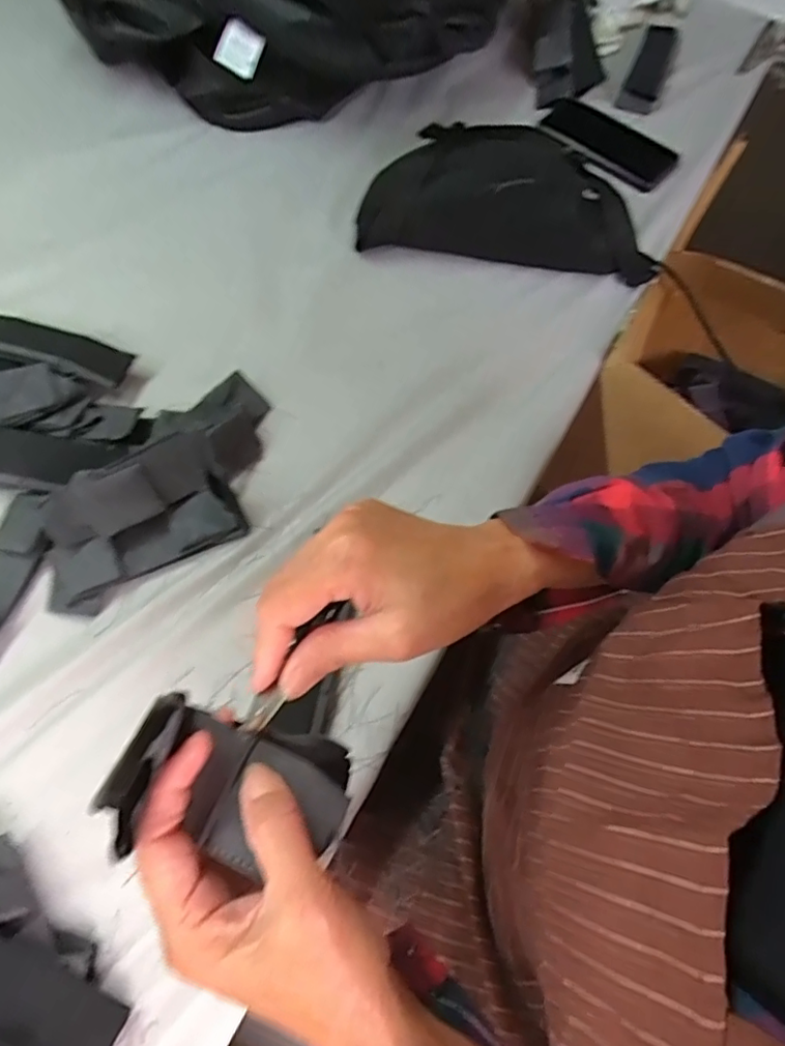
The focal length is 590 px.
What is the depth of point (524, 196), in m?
0.59
